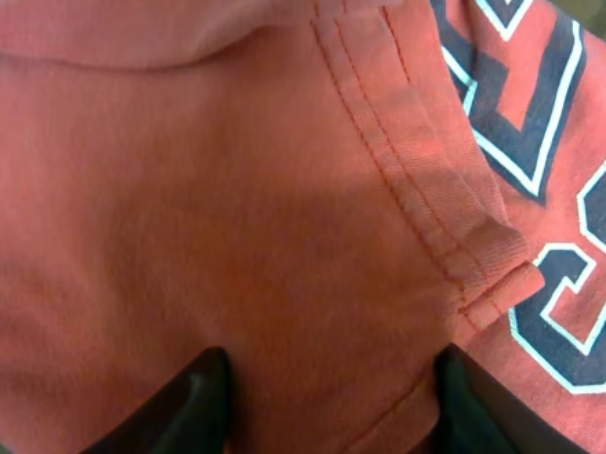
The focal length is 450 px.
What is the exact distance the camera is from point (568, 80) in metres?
0.112

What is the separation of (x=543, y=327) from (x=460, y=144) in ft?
0.153

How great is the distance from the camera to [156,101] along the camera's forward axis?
110 mm

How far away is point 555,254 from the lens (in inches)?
4.10

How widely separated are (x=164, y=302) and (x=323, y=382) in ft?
0.132

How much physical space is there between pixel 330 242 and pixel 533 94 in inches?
2.63

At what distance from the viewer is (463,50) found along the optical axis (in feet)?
0.384

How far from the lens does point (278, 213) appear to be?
103mm

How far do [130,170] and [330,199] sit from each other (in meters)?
0.048

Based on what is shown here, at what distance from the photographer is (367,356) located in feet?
0.308

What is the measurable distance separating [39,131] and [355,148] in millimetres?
78

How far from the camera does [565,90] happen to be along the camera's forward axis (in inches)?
4.41

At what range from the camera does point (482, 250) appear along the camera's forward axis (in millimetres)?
98

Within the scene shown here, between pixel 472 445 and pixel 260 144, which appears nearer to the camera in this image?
pixel 472 445

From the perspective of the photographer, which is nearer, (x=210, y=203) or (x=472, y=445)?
(x=472, y=445)

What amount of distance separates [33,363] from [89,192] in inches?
1.62

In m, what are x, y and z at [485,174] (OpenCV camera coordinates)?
(0.044, -0.013, 0.105)

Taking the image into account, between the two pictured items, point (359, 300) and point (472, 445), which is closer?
point (472, 445)

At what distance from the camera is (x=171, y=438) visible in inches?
2.69

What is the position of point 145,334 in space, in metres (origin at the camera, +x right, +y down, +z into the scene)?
(-0.036, 0.025, 0.105)

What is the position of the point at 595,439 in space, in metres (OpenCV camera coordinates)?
(0.063, 0.045, 0.093)
